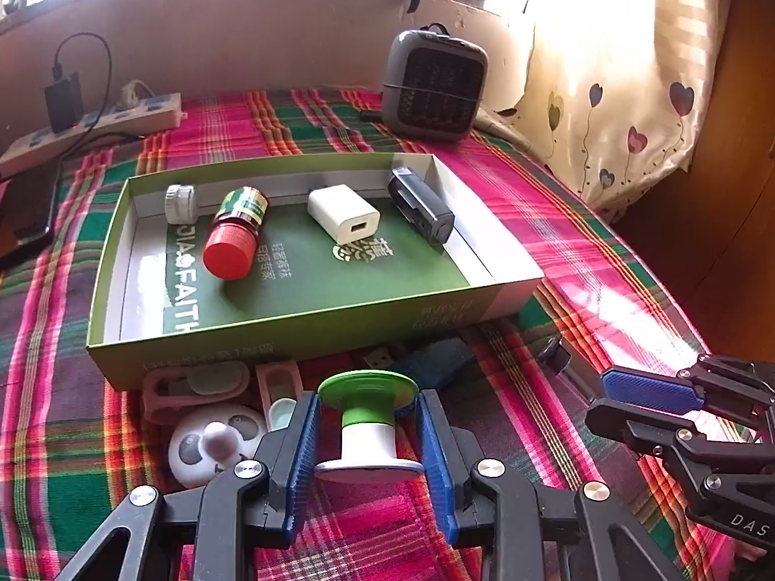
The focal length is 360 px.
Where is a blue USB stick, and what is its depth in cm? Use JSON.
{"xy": [424, 359], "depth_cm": 17.0}
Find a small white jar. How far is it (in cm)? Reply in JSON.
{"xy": [179, 203], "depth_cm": 20.2}
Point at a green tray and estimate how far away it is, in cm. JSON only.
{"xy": [181, 347], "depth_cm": 12.9}
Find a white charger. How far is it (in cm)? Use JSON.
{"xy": [344, 214], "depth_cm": 21.9}
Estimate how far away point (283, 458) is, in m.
0.083
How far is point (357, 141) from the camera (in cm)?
35.3
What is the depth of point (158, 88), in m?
0.369
